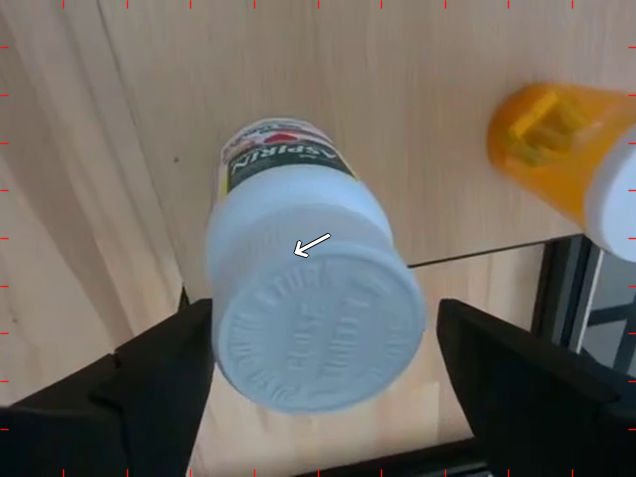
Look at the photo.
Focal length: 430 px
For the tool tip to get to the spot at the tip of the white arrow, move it 1.0 cm to the left, 2.7 cm up and 2.4 cm back.
